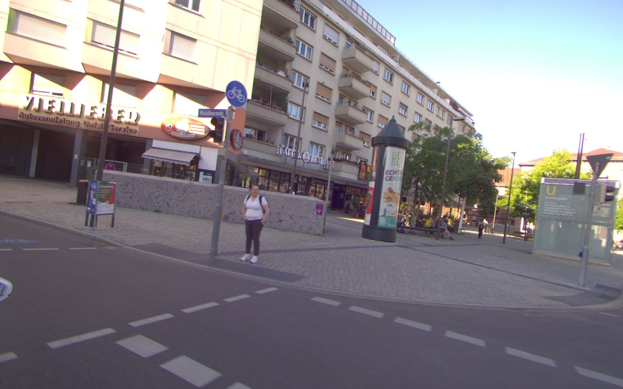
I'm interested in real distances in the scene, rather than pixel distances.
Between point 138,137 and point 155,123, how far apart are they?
1.38 metres

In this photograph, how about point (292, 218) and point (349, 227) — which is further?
point (349, 227)

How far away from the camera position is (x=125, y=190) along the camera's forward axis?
13.0 m

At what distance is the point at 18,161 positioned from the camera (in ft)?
78.2

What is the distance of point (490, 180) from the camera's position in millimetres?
25577

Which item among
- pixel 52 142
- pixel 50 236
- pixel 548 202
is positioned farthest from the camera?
pixel 52 142

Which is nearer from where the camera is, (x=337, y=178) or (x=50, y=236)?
(x=50, y=236)

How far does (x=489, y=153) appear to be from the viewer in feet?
95.2

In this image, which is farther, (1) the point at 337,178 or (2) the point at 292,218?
(1) the point at 337,178

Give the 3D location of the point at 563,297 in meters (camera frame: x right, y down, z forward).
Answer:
(6.85, 2.49, 8.74)

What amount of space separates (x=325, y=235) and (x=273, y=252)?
545cm

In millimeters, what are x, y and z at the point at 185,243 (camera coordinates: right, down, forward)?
(-3598, 1114, 9070)

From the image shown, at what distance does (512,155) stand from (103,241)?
90.1ft

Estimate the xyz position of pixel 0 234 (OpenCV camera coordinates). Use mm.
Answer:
(-7421, 725, 7600)

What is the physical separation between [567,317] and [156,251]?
9.41 metres

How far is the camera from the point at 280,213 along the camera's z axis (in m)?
13.1

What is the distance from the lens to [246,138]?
1000 inches

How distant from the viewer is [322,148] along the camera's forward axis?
31927 mm

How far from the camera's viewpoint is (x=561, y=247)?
18126 mm

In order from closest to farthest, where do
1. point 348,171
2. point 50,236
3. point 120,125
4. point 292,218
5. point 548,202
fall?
point 50,236 < point 292,218 < point 548,202 < point 120,125 < point 348,171

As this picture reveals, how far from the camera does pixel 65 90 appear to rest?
65.3 ft

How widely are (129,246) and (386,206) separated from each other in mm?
9760

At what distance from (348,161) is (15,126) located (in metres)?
28.3
